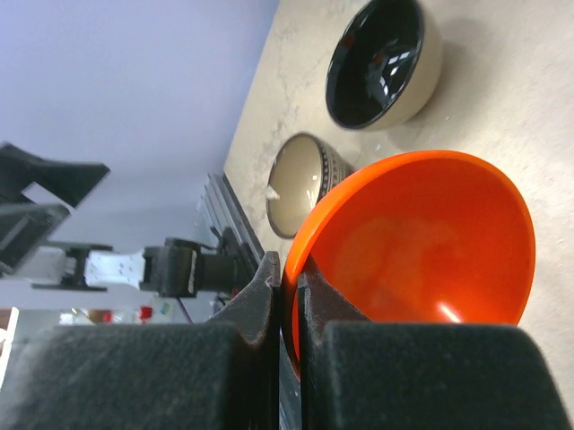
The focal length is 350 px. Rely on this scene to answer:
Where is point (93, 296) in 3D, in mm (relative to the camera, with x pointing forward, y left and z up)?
(861, 492, -191)

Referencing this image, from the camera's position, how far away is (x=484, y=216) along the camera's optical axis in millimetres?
155

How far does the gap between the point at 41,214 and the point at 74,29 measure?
1.337ft

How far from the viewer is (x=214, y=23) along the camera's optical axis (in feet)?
2.052

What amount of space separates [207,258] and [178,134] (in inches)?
11.70

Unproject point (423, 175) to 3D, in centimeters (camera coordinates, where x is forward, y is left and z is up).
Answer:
(14.1, -5.3, 1.8)

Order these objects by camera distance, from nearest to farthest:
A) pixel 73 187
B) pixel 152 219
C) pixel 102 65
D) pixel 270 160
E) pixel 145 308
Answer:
pixel 73 187
pixel 270 160
pixel 102 65
pixel 152 219
pixel 145 308

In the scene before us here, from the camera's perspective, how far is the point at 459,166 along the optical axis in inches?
5.25

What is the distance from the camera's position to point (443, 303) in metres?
0.173

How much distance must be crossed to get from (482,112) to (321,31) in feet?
0.976

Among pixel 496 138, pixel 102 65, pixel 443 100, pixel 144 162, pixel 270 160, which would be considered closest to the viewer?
pixel 496 138

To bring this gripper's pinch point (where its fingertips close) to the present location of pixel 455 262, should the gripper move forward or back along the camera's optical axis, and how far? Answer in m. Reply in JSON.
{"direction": "forward", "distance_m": 0.020}

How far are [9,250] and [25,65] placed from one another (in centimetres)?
40.0

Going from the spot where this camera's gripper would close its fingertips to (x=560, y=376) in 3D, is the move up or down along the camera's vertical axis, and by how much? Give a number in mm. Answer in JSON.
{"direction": "down", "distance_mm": 74}

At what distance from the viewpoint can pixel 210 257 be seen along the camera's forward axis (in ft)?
1.826

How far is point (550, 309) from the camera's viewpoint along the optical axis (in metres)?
0.206

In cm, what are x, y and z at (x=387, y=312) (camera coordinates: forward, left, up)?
(17.4, -4.7, -4.6)

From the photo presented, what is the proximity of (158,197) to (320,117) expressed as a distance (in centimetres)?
46.5

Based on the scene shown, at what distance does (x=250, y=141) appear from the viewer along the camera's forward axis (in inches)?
25.25

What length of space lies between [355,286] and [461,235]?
0.181ft

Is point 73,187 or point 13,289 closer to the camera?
point 73,187

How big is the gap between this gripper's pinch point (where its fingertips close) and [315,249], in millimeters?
11

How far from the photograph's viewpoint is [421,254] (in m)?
0.173

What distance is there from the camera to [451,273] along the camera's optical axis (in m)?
0.171

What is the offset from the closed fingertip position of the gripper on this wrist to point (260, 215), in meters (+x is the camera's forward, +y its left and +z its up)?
(0.416, 0.051, 0.023)

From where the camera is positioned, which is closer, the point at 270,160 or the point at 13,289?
the point at 270,160

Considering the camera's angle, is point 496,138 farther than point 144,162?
No
